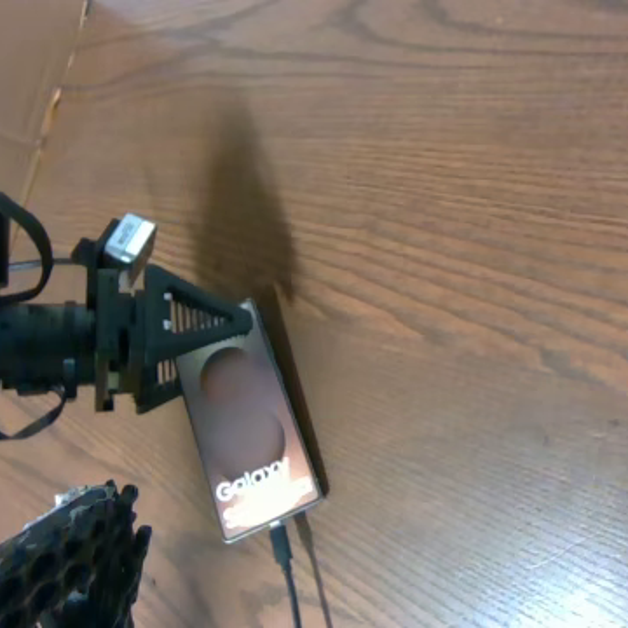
range to the phone at pixel (252, 431): 404 mm
sideways move to the phone at pixel (252, 431): 106 mm left
